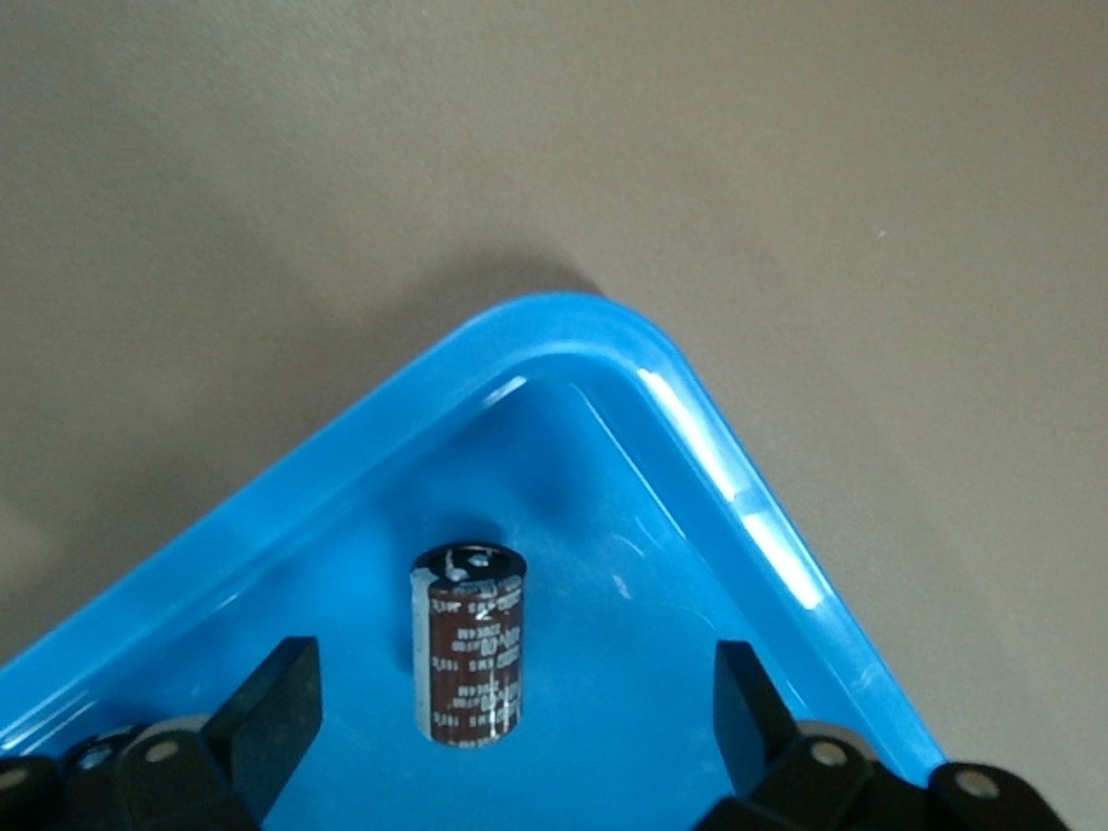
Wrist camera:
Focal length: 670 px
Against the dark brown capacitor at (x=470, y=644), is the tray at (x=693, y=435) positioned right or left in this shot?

right

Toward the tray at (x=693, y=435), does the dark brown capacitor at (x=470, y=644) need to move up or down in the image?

up

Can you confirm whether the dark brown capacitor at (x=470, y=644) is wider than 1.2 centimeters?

yes

